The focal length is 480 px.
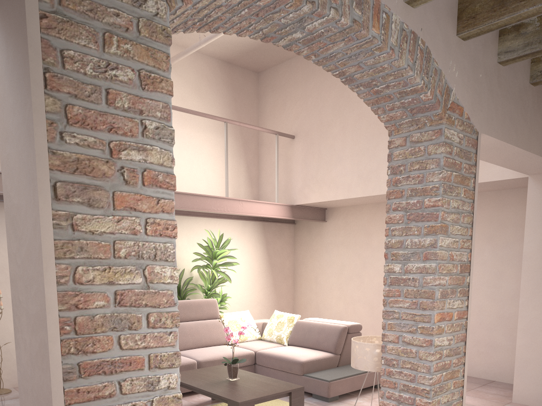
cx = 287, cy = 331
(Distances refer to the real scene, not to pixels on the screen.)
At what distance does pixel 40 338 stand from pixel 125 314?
0.86 feet

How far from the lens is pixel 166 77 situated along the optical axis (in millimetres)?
1606

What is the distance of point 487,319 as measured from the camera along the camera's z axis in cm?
577

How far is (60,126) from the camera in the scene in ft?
4.59

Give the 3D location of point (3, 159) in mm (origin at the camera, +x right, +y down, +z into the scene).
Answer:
(-946, -573, 1600)

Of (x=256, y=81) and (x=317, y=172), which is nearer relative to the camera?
(x=317, y=172)

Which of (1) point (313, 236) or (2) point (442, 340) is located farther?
(1) point (313, 236)

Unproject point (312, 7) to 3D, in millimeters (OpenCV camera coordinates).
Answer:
(106, -1354, 2003)

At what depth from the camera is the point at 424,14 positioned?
8.31 feet

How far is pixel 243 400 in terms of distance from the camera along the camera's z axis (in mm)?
3698

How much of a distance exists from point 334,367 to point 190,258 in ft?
8.98

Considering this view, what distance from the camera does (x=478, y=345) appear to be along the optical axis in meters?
5.88

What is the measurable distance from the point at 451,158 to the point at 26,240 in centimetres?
240

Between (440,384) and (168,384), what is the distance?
1974 millimetres

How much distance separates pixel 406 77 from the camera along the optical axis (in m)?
2.57

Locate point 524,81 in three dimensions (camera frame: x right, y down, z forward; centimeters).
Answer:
(170, -178, 343)

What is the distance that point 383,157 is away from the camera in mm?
5830

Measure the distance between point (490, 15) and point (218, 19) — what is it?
5.21ft

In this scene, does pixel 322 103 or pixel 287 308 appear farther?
pixel 287 308

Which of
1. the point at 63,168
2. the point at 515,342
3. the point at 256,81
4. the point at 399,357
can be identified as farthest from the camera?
the point at 256,81

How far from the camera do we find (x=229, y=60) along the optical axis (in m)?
6.84

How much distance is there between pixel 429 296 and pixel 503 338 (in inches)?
125

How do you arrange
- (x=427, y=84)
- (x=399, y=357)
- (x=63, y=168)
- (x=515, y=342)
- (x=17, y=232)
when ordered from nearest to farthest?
(x=63, y=168)
(x=17, y=232)
(x=427, y=84)
(x=399, y=357)
(x=515, y=342)
